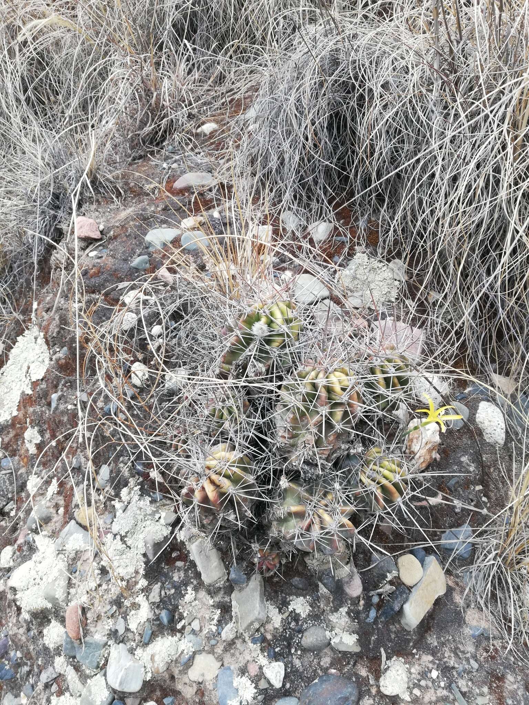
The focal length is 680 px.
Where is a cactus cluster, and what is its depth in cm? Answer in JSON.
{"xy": [288, 440], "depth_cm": 55.4}
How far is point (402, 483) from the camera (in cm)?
57.1
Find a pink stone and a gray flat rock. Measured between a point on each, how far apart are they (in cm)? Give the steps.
Pink stone: pixel (399, 338), depth ≈ 68.3 cm
Gray flat rock: pixel (124, 670), depth ≈ 57.4 cm
Gap across the image ≈ 38.0 cm
Depth gap = 68.3 - 57.4 = 10.9 cm
Distance = sqrt(gap across the image^2 + depth gap^2) = sqrt(38.0^2 + 10.9^2) = 39.5 cm
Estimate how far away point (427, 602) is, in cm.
58.5
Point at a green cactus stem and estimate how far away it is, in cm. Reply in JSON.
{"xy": [317, 407], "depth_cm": 53.8}
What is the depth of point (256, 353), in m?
0.572
